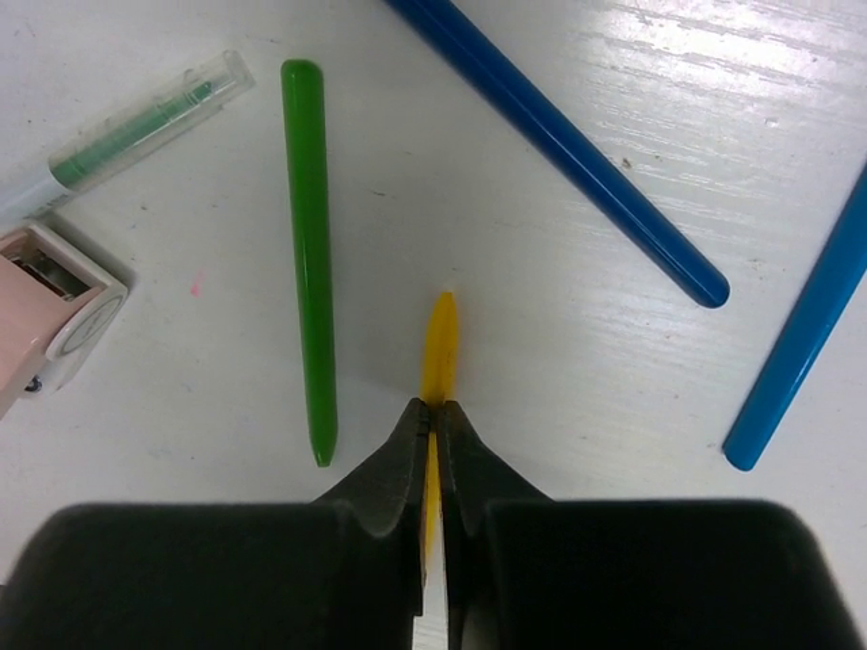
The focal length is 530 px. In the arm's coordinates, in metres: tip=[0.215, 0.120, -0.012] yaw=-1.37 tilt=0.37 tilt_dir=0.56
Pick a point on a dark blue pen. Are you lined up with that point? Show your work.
Dark blue pen: pixel (435, 19)
Going straight down, the gripper lands at: (435, 400)
Gap right in the picture: about 0.002 m
Gap up in the picture: about 0.096 m
Picture right, in the arm's axes = (cos(yaw), sin(yaw)) = (cos(-1.37), sin(-1.37)) = (0.199, -0.980)
Picture up, in the arm's axes = (-sin(yaw), cos(yaw)) = (0.980, 0.199)
Move = gap right * picture right + gap up * picture up = 0.002 * (0.199, -0.980) + 0.096 * (0.980, 0.199) = (0.094, 0.017) m
New position = tip + move = (0.215, 0.120) + (0.094, 0.017) = (0.309, 0.137) m
Distance to move = sqrt(0.094^2 + 0.017^2) = 0.096 m
Lined up (within 0.02 m)? 0.096 >= 0.02, so no
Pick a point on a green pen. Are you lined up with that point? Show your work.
Green pen: pixel (302, 77)
Going straight down, the gripper lands at: (435, 400)
Gap right in the picture: about -0.026 m
Gap up in the picture: about 0.085 m
Picture right, in the arm's axes = (cos(yaw), sin(yaw)) = (cos(-1.37), sin(-1.37)) = (0.199, -0.980)
Picture up, in the arm's axes = (-sin(yaw), cos(yaw)) = (0.980, 0.199)
Move = gap right * picture right + gap up * picture up = -0.026 * (0.199, -0.980) + 0.085 * (0.980, 0.199) = (0.078, 0.042) m
New position = tip + move = (0.215, 0.120) + (0.078, 0.042) = (0.293, 0.162) m
Distance to move = sqrt(0.078^2 + 0.042^2) = 0.089 m
Lined up (within 0.02 m)? 0.089 >= 0.02, so no
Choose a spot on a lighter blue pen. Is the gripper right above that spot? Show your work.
Lighter blue pen: pixel (841, 264)
Going straight down, the gripper lands at: (435, 400)
Gap right in the picture: about 0.093 m
Gap up in the picture: about 0.047 m
Picture right, in the arm's axes = (cos(yaw), sin(yaw)) = (cos(-1.37), sin(-1.37)) = (0.199, -0.980)
Picture up, in the arm's axes = (-sin(yaw), cos(yaw)) = (0.980, 0.199)
Move = gap right * picture right + gap up * picture up = 0.093 * (0.199, -0.980) + 0.047 * (0.980, 0.199) = (0.065, -0.082) m
New position = tip + move = (0.215, 0.120) + (0.065, -0.082) = (0.280, 0.038) m
Distance to move = sqrt(0.065^2 + (-0.082)^2) = 0.105 m
Lined up (within 0.02 m)? 0.105 >= 0.02, so no
